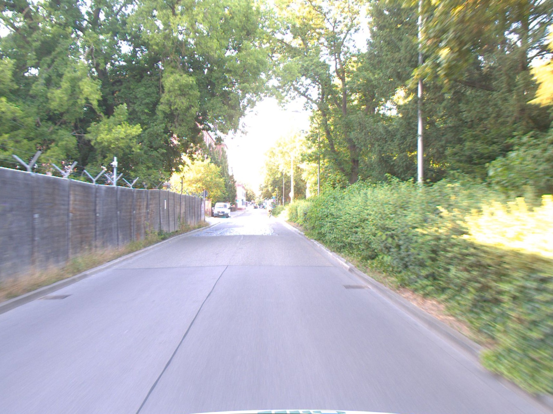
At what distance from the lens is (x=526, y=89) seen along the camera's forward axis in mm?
14476

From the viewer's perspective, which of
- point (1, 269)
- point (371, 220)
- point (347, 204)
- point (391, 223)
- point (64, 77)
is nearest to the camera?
point (1, 269)

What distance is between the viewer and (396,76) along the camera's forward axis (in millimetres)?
16716

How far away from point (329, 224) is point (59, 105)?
1104cm

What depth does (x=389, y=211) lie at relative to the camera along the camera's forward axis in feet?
38.2

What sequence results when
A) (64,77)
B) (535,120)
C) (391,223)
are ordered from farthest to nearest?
1. (64,77)
2. (535,120)
3. (391,223)

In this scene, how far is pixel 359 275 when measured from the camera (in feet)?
41.2

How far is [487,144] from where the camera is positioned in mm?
14937

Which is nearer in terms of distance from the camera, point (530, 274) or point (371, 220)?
point (530, 274)

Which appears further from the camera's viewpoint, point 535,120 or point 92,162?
point 92,162

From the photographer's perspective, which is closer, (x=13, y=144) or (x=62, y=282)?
(x=62, y=282)

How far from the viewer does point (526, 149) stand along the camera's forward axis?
39.8 feet

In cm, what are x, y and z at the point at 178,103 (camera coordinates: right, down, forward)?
(-407, -411, 2317)

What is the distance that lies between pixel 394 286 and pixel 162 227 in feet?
55.8

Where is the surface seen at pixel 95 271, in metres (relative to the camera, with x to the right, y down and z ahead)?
(-4.54, 1.54, 14.02)

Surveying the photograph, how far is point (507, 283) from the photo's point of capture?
5.94 meters

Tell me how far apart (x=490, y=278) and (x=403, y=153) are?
10771mm

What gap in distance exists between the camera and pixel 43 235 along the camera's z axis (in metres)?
11.8

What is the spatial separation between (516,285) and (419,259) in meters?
3.27

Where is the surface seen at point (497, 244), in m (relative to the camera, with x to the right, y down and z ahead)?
(2.49, 0.40, 6.31)

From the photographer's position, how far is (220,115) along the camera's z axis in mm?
24234

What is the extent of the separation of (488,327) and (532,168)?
260 inches

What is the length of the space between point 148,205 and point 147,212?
236 millimetres
